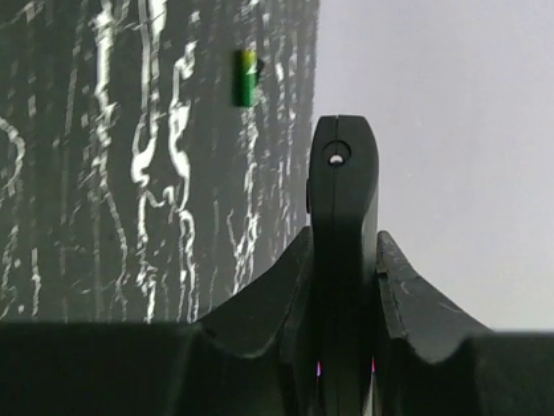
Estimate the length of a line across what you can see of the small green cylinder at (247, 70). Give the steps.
Real size ~ 4.1 cm
Opposite edges: (246, 105), (249, 51)
Size in pixels = sqrt((249 - 246)**2 + (105 - 51)**2) = 54 px
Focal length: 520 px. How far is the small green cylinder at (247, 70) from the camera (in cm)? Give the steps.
Distance from the camera = focal length * real size / size in pixels = 520 * 4.1 / 54 = 39.5 cm
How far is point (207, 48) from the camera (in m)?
0.32
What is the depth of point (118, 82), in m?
0.23
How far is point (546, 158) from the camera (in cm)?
72.9
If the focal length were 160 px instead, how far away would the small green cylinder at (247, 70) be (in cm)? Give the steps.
Distance from the camera = focal length * real size / size in pixels = 160 * 4.1 / 54 = 12.1 cm
